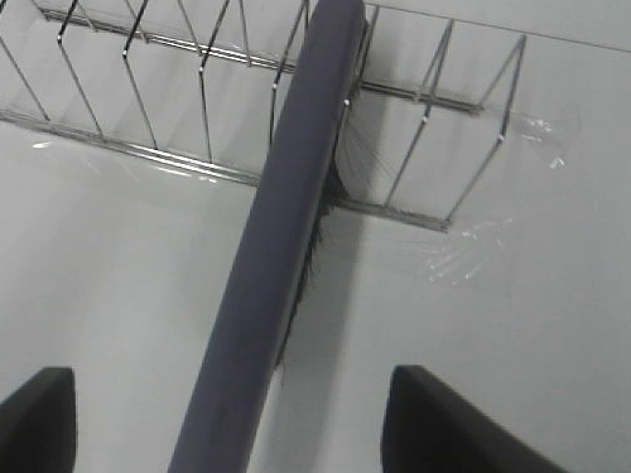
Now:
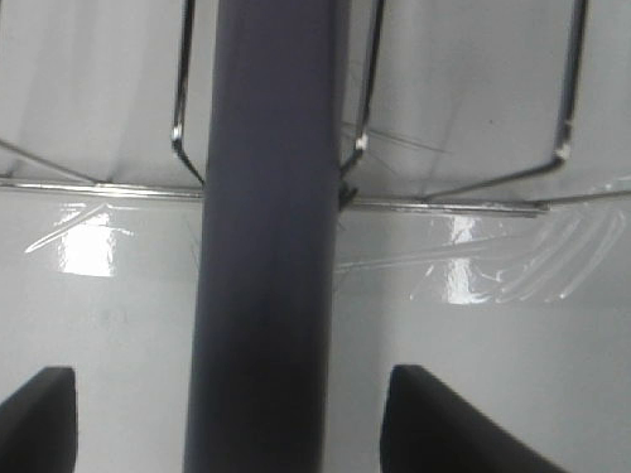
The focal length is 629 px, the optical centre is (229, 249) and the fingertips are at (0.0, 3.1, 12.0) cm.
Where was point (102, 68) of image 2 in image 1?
[225, 109]
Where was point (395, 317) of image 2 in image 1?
[360, 276]
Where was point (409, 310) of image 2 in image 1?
[370, 275]
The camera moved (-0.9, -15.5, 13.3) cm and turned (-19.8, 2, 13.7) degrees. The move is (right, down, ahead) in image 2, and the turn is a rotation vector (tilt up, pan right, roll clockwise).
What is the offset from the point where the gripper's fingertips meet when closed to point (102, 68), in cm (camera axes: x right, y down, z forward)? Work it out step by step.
Same point in image 1: (225, 109)
Lens distortion: small
With the camera's turn undone = (225, 109) rotated by (19.8, -2, -13.7) degrees = (134, -139)
Parallax in y = -139 - 68 = -207 px
Pixels from centre = -139 - 249 = -388 px
Depth = (focal length * move down - pixels from centre * move ahead) / parallax = (629 * (-15.5) - (-388) * 13.3) / (-207) = (-9749.5 - (-5160.4)) / (-207) = -4589.1 / (-207) = 22.2 cm
Right of the camera = (x - centre x) * depth / focal length = (102 - 229) * 22.2 / 629 = -4.5 cm
Down from the camera = (y - centre y) * depth / focal length = (68 - 249) * 22.2 / 629 = -6.4 cm
From the fingertips = (right, down, depth) - fingertips = (-4.5, -6.4, 22.2) - (0.0, 3.1, 12.0) = (-4.5, -9.5, 10.2) cm
Is that point where the fingertips would close? no
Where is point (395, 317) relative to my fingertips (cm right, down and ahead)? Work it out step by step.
Same point in image 1: (360, 276)
Lens distortion: small
With the camera's turn undone = (360, 276) rotated by (19.8, -2, -13.7) degrees = (320, 24)
Parallax in y = 24 - 317 = -293 px
Pixels from centre = 24 - 249 = -225 px
Depth = (focal length * move down - pixels from centre * move ahead) / parallax = (629 * (-15.5) - (-225) * 13.3) / (-293) = (-9749.5 - (-2992.5)) / (-293) = -6757 / (-293) = 23.1 cm
Right of the camera = (x - centre x) * depth / focal length = (395 - 229) * 23.1 / 629 = 6.1 cm
Down from the camera = (y - centre y) * depth / focal length = (317 - 249) * 23.1 / 629 = 2.5 cm
From the fingertips = (right, down, depth) - fingertips = (6.1, 2.5, 23.1) - (0.0, 3.1, 12.0) = (6.1, -0.6, 11.1) cm
Is that point where the fingertips would close? no
